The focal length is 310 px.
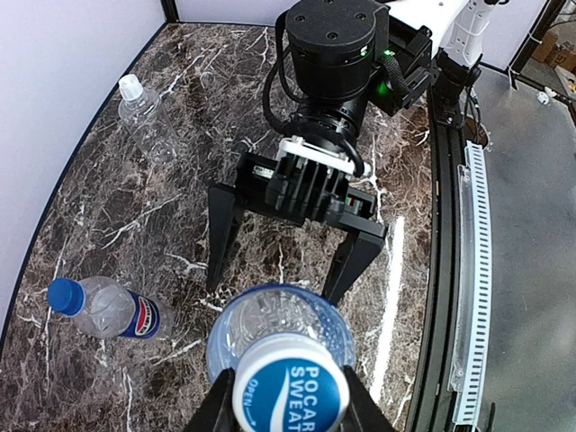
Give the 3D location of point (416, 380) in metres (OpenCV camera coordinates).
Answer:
(0.199, 0.240, 0.381)

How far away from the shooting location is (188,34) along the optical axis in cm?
69.5

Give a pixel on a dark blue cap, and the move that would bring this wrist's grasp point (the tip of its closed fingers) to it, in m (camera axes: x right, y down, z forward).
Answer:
[64,294], offset (-0.178, 0.009, 0.111)

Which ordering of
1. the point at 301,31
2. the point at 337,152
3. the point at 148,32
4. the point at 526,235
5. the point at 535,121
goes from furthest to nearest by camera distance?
the point at 148,32
the point at 535,121
the point at 526,235
the point at 337,152
the point at 301,31

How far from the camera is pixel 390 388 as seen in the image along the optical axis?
37.8cm

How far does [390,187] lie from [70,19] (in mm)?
708

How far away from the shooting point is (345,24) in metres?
0.16

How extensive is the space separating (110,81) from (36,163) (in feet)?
0.91

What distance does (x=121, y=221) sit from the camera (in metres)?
0.48

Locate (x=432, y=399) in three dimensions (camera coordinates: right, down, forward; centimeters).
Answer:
(22.6, 27.1, 36.7)

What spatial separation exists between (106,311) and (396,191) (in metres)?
0.46

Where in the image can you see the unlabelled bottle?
(147,121)

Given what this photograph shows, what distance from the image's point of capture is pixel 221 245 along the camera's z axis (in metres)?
0.21

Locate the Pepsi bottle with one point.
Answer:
(118,313)

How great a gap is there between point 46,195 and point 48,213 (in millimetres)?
46

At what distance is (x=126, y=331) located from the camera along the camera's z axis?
28.7cm

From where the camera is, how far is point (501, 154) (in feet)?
1.76

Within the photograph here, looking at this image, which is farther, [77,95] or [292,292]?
[77,95]

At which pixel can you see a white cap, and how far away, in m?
[131, 87], 0.371 m

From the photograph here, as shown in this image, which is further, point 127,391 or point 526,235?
point 526,235

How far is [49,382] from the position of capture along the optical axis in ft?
1.20
